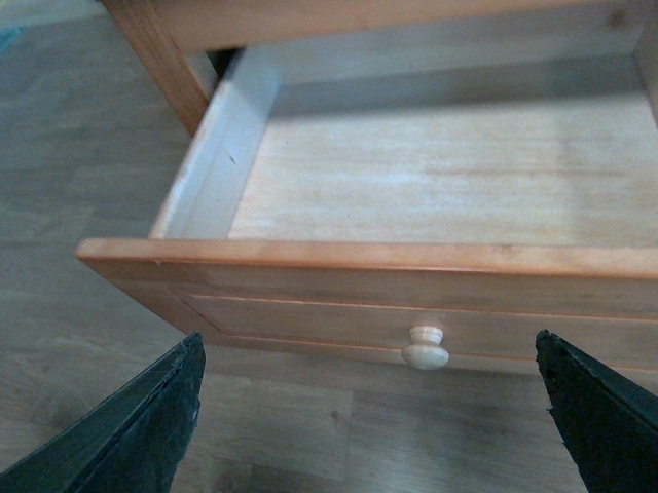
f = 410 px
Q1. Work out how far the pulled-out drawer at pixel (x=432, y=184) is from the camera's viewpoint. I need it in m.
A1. 0.327

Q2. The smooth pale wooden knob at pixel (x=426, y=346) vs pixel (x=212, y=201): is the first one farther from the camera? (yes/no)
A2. No

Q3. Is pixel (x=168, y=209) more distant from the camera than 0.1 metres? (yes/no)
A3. Yes

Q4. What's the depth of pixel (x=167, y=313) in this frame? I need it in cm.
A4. 28.4

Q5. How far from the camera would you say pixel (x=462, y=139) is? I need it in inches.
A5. 13.5

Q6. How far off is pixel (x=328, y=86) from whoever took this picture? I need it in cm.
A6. 42.0

